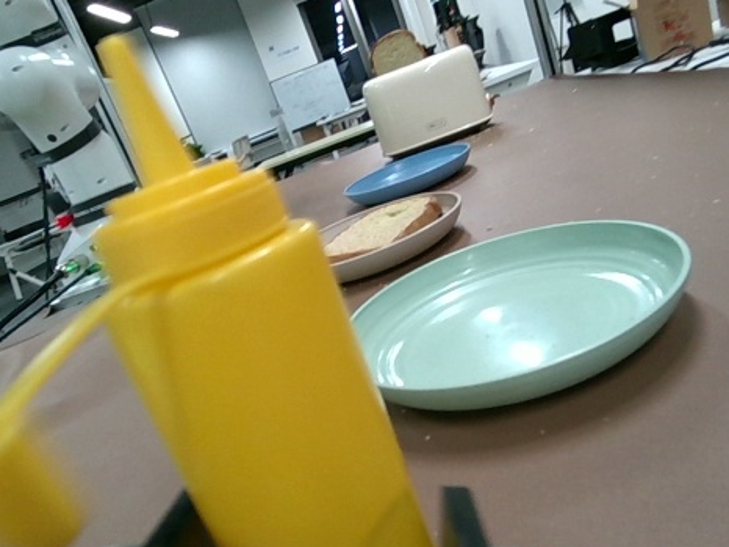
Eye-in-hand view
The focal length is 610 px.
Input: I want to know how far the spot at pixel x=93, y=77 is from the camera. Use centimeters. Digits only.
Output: 109.5
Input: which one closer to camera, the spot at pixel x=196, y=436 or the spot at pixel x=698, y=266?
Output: spot at pixel x=196, y=436
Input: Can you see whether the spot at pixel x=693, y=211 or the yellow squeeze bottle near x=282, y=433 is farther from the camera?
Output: spot at pixel x=693, y=211
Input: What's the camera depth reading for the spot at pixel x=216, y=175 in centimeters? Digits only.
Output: 10.5
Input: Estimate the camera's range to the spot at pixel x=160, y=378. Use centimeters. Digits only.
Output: 10.5
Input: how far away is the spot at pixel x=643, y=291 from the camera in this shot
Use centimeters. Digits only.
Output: 32.5
